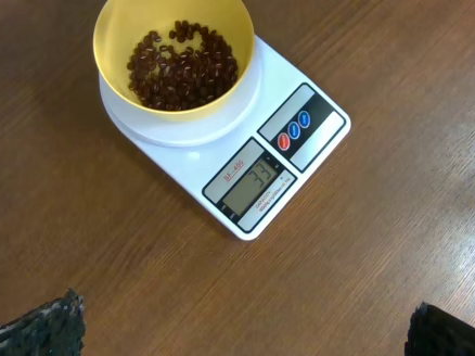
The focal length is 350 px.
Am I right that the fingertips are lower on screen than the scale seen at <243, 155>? Yes.
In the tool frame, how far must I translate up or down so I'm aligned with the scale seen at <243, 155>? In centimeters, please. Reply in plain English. The gripper's vertical error to the scale seen at <243, 155>, expressed in its own frame, is 3.3 centimetres down.
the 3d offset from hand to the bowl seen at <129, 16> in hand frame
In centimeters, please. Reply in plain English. Estimate: 9.9 centimetres to the left, 7.8 centimetres up and 24.7 centimetres forward.
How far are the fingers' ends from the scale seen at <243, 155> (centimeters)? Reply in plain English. Estimated at 22.7 centimetres.
